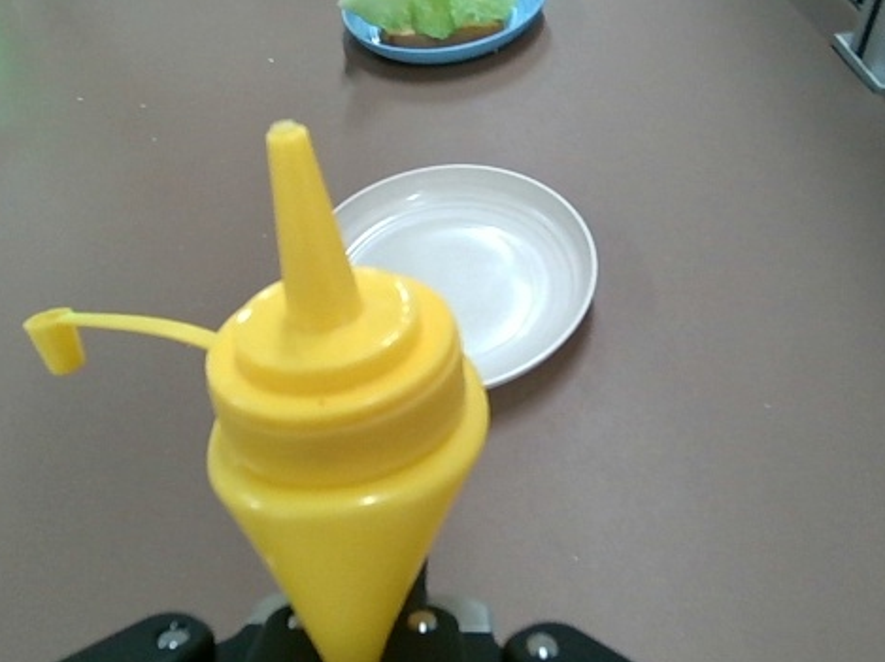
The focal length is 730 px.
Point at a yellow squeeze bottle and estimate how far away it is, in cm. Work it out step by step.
Pixel: (346, 389)
Edge pixels: (231, 510), (457, 335)
Size in pixels = √((457 - 231)² + (510 - 335)²) = 286 px
Real size ≈ 4.1 cm
Depth = focal length · real size / size in pixels = 730 · 4.1 / 286 = 10.5 cm
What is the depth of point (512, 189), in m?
0.519
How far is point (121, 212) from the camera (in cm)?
59.2
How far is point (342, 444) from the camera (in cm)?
9.8
